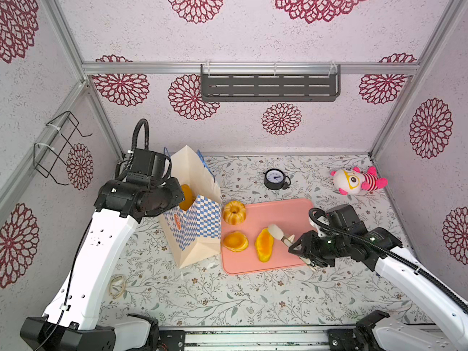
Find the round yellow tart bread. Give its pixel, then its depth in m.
(236, 241), 0.907 m
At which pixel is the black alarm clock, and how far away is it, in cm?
(275, 179), 111.5 cm
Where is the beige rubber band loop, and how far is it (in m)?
(115, 275), 0.856 m
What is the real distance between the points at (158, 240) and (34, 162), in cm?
44.8
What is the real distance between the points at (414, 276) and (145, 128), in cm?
62.9
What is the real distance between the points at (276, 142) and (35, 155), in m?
0.91
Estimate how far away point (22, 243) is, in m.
0.71
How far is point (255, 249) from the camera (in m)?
0.92
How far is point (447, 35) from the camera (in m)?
0.85
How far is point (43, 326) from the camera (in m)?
0.38
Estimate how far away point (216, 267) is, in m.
0.90
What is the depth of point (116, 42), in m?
0.90
